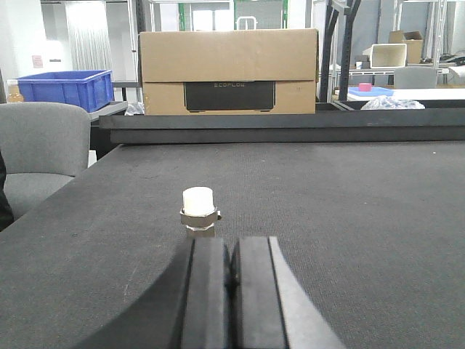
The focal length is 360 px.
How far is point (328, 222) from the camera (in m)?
0.50
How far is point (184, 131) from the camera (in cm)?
92.5
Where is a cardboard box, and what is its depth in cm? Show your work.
Location: (229, 70)
Opposite edges: (141, 73), (317, 71)
Apparent size = √((317 − 141)² + (73 − 71)²) = 176 px
Actual size ≈ 44.3 cm
Depth = focal length × actual size ÷ apparent size = 360 × 44.3 ÷ 176 = 90.6 cm
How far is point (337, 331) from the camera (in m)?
0.31
